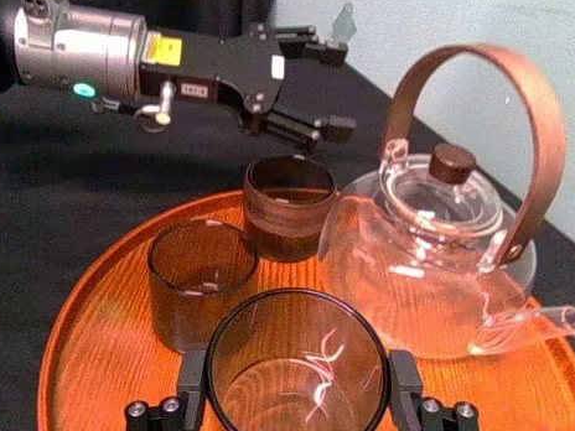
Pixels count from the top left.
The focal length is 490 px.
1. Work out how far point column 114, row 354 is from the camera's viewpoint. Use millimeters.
The distance between the lens and point column 114, row 354 is 298 mm.
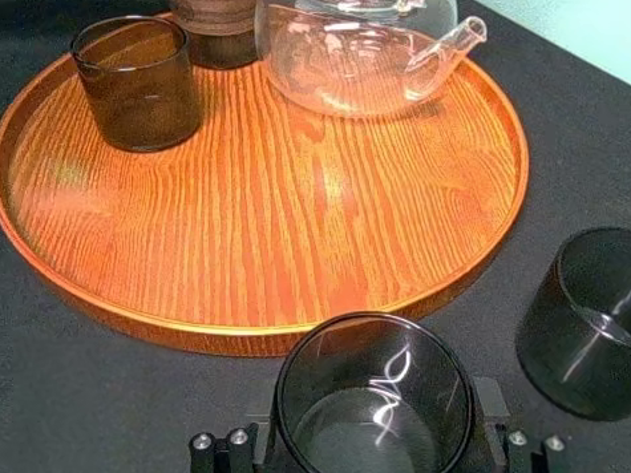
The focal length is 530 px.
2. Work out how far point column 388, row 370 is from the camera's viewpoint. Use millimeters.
The distance between the lens and point column 388, row 370 is 204 mm.
